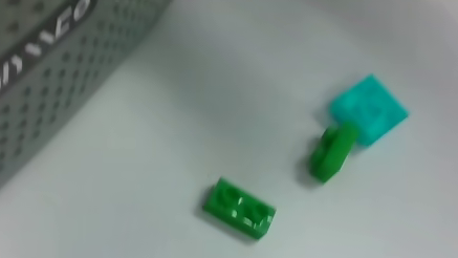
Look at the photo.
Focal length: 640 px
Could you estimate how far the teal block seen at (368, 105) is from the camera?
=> 0.344 metres
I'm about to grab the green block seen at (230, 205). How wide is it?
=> 0.017 metres
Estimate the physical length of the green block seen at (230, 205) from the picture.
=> 0.030 metres
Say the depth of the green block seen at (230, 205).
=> 0.293 metres
